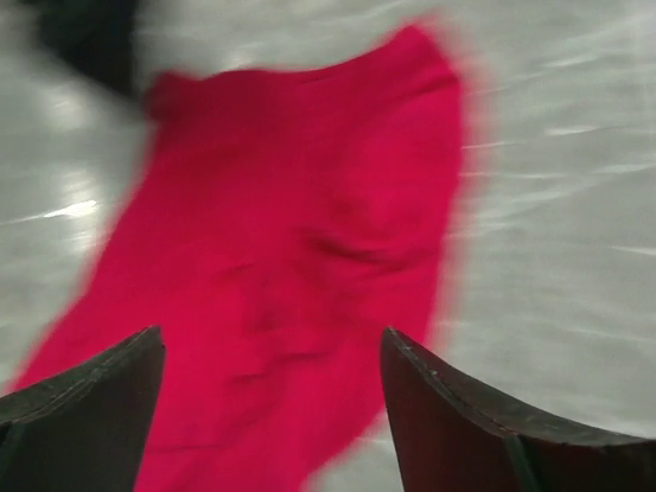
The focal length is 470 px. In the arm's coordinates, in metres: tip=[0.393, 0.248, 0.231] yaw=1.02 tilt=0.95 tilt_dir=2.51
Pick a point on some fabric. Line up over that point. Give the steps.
Fabric: pixel (280, 228)
Going straight down, the gripper lands at: (251, 324)
Error right in the picture ≈ 0.022 m
Error up in the picture ≈ 0.072 m
Picture right, in the arm's axes = (cos(yaw), sin(yaw)) = (cos(1.02), sin(1.02)) = (0.523, 0.852)
Picture up, in the arm's axes = (-sin(yaw), cos(yaw)) = (-0.852, 0.523)
Move = error right × picture right + error up × picture up = 0.022 × (0.523, 0.852) + 0.072 × (-0.852, 0.523) = (-0.050, 0.056) m
Target = tip + move = (0.393, 0.248) + (-0.050, 0.056) = (0.343, 0.304) m
Length of the move = √((-0.050)² + 0.056²) = 0.075 m
Lined up before the move (within 0.02 m)? 0.075 ≥ 0.02, so no
